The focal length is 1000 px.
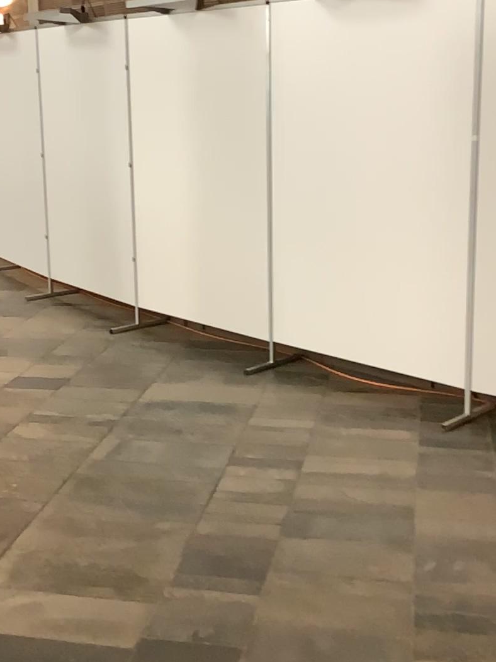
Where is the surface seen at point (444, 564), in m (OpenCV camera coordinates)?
(0.63, 0.75, 3.36)

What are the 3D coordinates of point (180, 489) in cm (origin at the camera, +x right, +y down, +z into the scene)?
(-26, 61, 394)

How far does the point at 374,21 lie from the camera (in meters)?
4.63

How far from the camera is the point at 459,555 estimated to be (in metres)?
3.42

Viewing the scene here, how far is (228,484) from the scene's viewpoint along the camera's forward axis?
3981 millimetres

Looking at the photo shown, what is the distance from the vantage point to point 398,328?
4.90 meters

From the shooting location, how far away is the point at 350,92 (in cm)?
478

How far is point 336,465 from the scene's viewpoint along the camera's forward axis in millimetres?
4155

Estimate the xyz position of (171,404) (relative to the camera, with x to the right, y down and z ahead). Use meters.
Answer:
(-0.37, 0.35, 4.90)

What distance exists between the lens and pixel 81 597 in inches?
124

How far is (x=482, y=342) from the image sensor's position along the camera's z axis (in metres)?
4.60

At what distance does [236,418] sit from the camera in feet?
15.4
